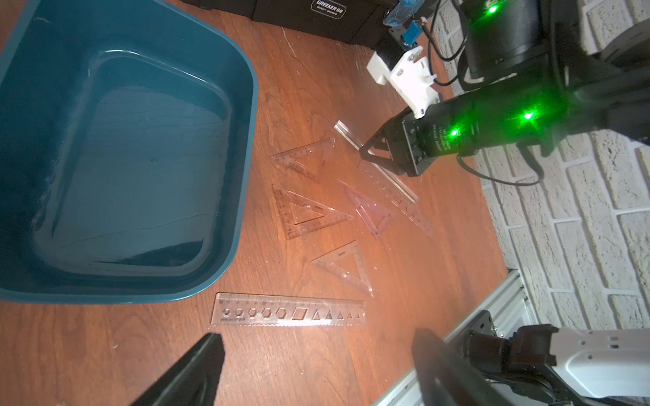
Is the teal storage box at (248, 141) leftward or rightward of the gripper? left
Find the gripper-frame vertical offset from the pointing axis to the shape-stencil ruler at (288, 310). down by 0.146 meters
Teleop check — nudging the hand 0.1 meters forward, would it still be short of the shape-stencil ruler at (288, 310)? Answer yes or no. yes
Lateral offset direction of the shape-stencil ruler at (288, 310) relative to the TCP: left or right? left
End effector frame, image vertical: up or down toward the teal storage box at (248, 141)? up
